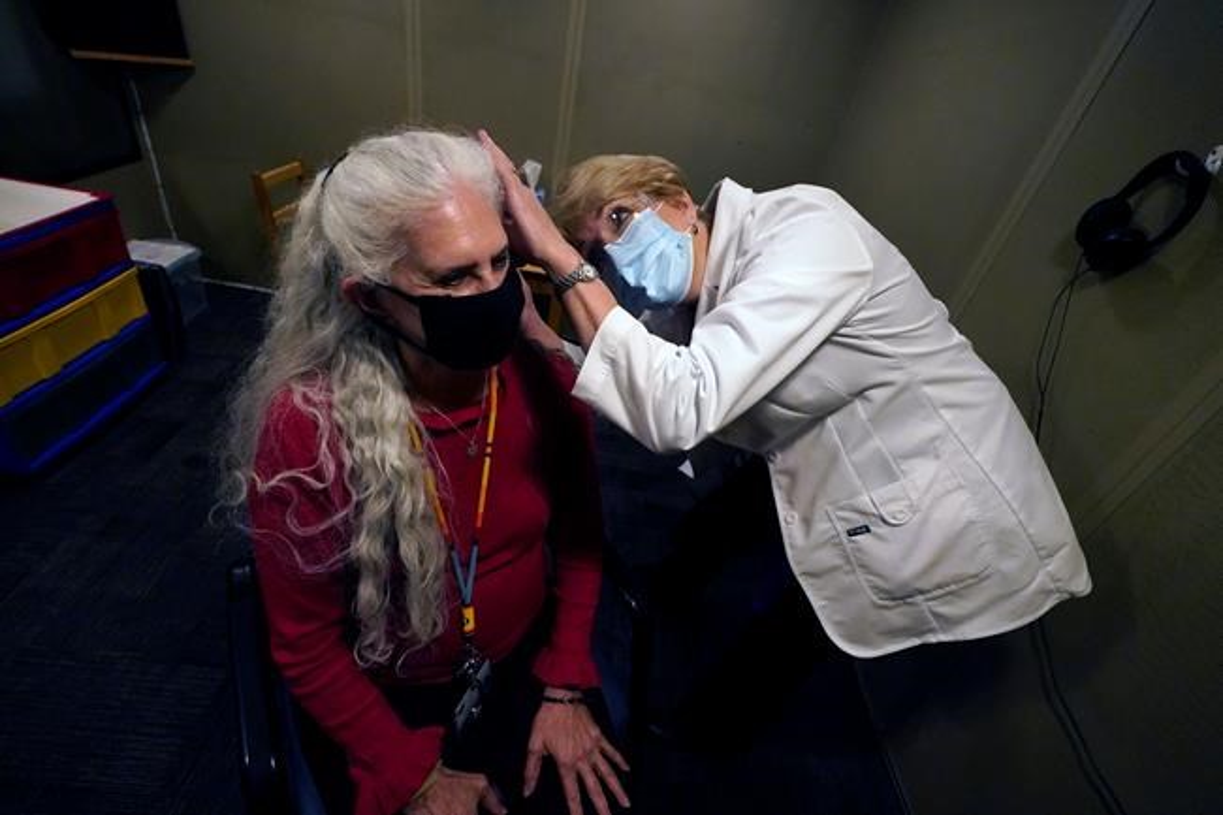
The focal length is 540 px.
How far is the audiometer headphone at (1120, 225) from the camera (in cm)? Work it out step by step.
Edge pixels: (1083, 261), (1208, 168)
Real size parallel to the image plane ≈ 26.7 cm
Size in pixels = √((1208 - 1083)² + (261 - 168)²) = 156 px
Distance = focal length · real size / size in pixels = 540 · 26.7 / 156 = 92.4 cm
